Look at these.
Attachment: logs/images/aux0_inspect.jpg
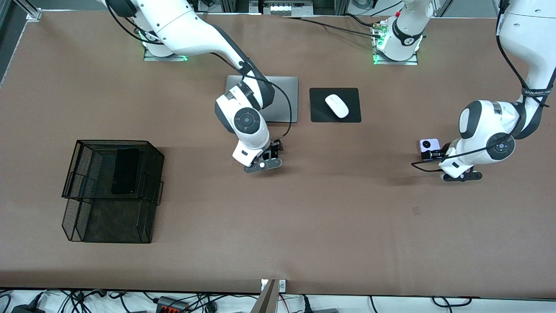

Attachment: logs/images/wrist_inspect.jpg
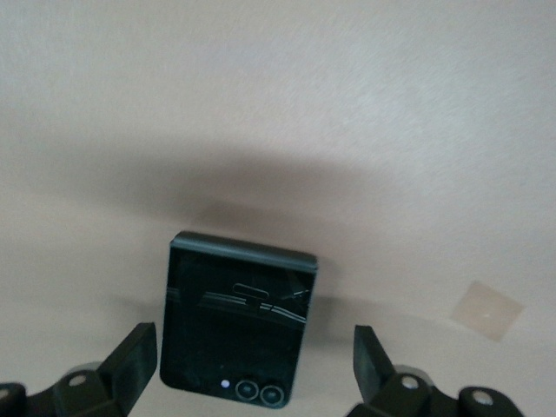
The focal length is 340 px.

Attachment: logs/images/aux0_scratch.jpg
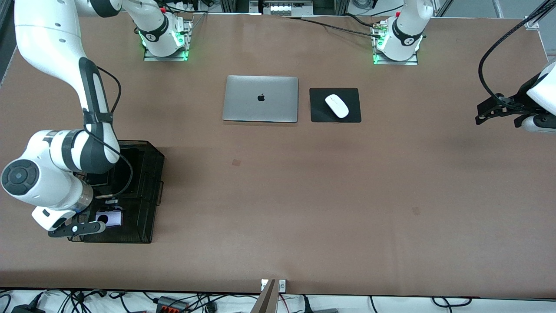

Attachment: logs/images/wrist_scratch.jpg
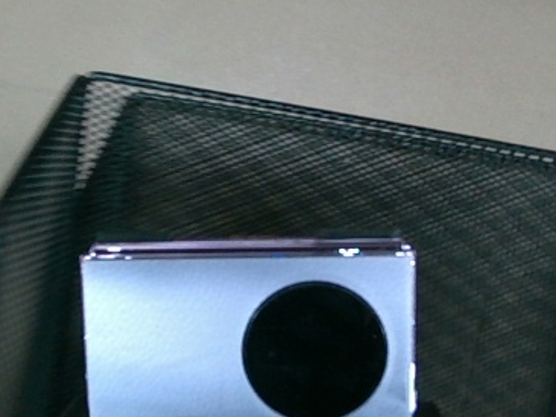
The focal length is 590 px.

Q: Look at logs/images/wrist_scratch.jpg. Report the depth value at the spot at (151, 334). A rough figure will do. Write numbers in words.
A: Fourteen centimetres
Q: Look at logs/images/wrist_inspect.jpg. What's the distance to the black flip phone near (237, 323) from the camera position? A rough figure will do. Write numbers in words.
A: Sixteen centimetres
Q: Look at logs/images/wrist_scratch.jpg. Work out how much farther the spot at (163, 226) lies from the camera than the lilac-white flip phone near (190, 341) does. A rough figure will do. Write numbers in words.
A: Fifteen centimetres
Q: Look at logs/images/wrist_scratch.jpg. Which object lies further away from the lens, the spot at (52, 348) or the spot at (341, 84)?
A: The spot at (341, 84)
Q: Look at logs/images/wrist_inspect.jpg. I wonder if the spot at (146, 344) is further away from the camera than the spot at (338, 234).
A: No
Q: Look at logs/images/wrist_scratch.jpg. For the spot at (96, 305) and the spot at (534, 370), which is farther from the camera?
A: The spot at (534, 370)
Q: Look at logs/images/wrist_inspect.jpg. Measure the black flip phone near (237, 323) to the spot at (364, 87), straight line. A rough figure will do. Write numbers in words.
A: Thirteen centimetres
